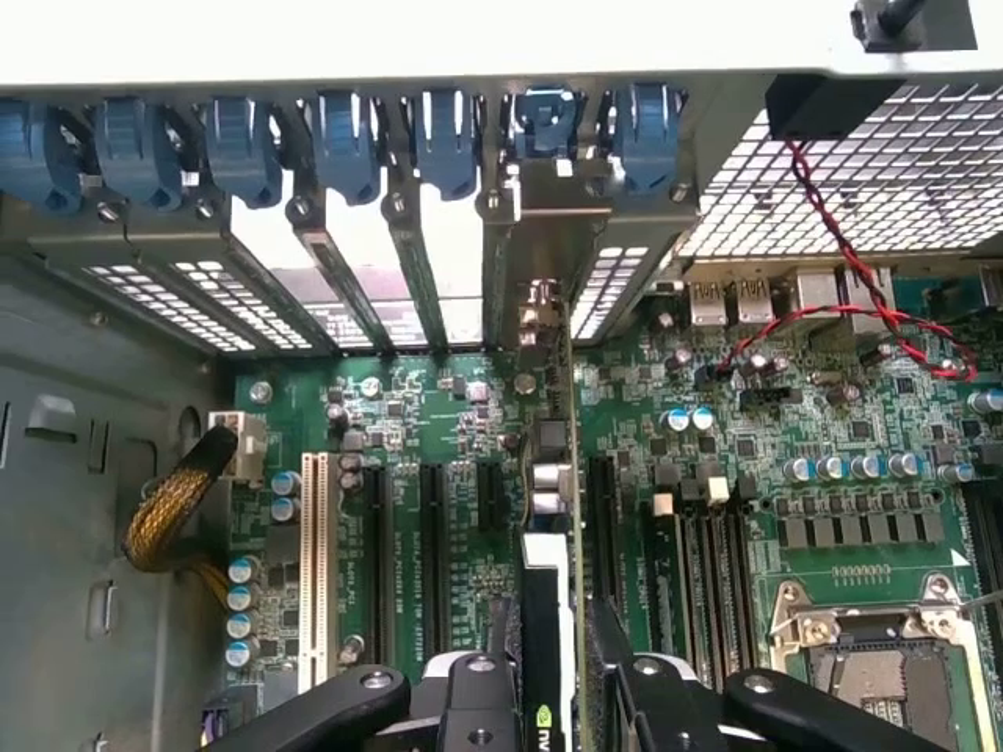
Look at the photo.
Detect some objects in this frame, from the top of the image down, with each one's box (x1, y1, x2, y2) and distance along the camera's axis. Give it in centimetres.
1. blue plastic clip: [613, 83, 685, 194], 12.1 cm
2. blue plastic clip: [514, 88, 580, 158], 12.6 cm
3. blue plastic clip: [415, 89, 476, 201], 12.1 cm
4. blue plastic clip: [312, 91, 381, 205], 11.9 cm
5. blue plastic clip: [207, 97, 282, 208], 11.8 cm
6. blue plastic clip: [94, 97, 182, 212], 11.7 cm
7. blue plastic clip: [0, 100, 81, 215], 11.6 cm
8. green motherboard: [227, 321, 1003, 750], 22.6 cm
9. white PCI slot: [298, 453, 339, 694], 20.8 cm
10. black expansion slot: [586, 456, 624, 609], 22.4 cm
11. black expansion slot: [476, 461, 511, 533], 22.4 cm
12. black expansion slot: [420, 465, 451, 661], 22.0 cm
13. black expansion slot: [364, 467, 395, 664], 22.4 cm
14. black memory slot: [964, 481, 1003, 675], 23.0 cm
15. black memory slot: [641, 501, 669, 653], 22.1 cm
16. black memory slot: [722, 503, 757, 671], 22.5 cm
17. black memory slot: [697, 514, 729, 692], 22.4 cm

